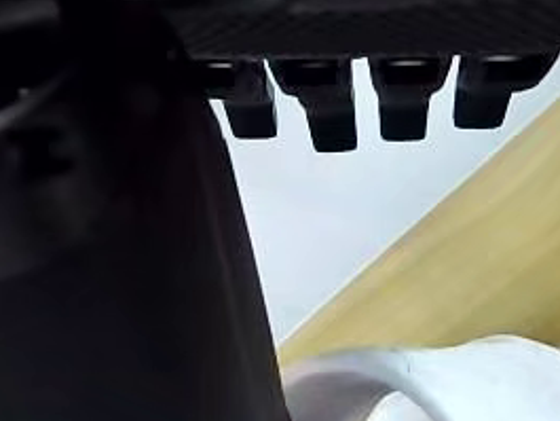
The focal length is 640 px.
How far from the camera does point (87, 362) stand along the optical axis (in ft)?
0.176

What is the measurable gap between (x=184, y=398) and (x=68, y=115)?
28 mm

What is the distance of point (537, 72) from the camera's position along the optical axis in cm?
10.4

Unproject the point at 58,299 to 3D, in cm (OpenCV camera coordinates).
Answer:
(-1.7, 0.7, 5.0)

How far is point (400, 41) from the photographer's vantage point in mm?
69

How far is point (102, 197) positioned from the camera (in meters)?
0.050

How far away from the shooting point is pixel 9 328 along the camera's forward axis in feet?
0.163

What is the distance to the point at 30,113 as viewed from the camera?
4.7cm

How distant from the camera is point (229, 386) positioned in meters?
0.063

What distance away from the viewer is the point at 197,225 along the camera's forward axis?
0.190 feet

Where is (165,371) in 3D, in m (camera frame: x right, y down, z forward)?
(-0.010, 0.015, 0.058)

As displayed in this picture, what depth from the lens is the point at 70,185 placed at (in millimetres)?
48

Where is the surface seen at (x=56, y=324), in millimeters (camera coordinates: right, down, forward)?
(-17, 9, 51)
